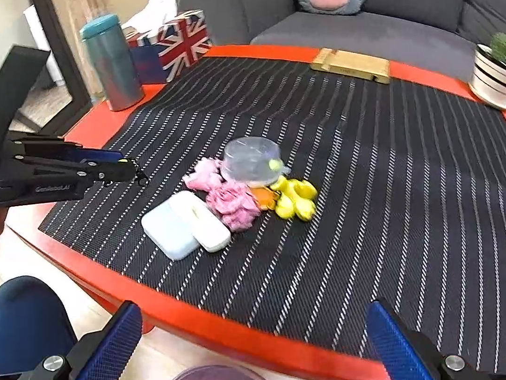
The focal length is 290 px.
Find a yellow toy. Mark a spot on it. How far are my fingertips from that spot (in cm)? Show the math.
Where the fingertips would meet: at (254, 304), depth ≈ 12.9 cm
Yellow toy: at (297, 194), depth ≈ 23.6 cm
Ahead = object depth - fingertip depth = 23.6 - 12.9 = 10.7 cm
Right of the fingertips ≈ 3.7 cm
Down from the fingertips ≈ -6.1 cm
Straight-line distance = √(ahead² + right² + down²) = √(10.7² + 3.7² + (-6.1)²) = 12.9 cm
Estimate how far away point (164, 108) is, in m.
0.375
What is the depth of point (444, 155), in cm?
27.1
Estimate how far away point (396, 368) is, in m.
0.081
